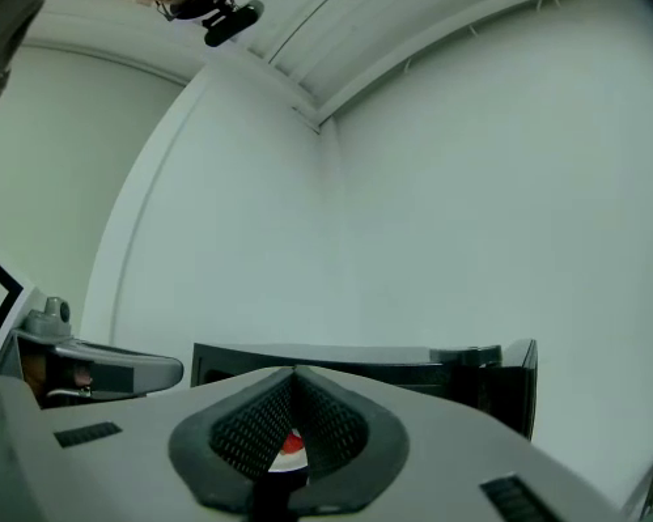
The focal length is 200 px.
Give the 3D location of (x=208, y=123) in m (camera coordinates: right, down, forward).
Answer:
(-0.542, -0.676, 0.752)

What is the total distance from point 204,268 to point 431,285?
879 millimetres

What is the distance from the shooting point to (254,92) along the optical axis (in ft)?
3.391

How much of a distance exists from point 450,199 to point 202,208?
1.018m

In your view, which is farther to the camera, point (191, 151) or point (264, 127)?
point (264, 127)

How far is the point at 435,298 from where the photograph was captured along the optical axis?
764mm

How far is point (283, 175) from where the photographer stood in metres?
1.024

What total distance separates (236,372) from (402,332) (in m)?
0.768

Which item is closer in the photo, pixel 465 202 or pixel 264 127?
pixel 465 202

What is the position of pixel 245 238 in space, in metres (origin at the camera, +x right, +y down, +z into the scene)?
(-0.332, -0.095, 0.775)

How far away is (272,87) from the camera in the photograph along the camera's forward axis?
1.110 m

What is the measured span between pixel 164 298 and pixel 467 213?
1158mm

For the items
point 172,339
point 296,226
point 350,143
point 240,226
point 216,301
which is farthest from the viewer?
point 350,143

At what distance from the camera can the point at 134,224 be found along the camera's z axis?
1.525 ft

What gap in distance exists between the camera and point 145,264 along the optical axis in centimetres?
47.9

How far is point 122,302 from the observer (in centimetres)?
40.2

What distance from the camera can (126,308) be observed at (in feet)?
1.334

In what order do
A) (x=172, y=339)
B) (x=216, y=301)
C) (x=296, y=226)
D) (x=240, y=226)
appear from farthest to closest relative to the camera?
(x=296, y=226) > (x=240, y=226) > (x=216, y=301) > (x=172, y=339)

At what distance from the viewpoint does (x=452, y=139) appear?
0.808 meters

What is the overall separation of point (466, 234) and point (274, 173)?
937 millimetres

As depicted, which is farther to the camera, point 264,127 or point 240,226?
point 264,127

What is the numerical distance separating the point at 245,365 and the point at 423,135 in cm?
120.7

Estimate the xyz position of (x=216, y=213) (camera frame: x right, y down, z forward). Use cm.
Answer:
(-42.9, -19.2, 70.3)
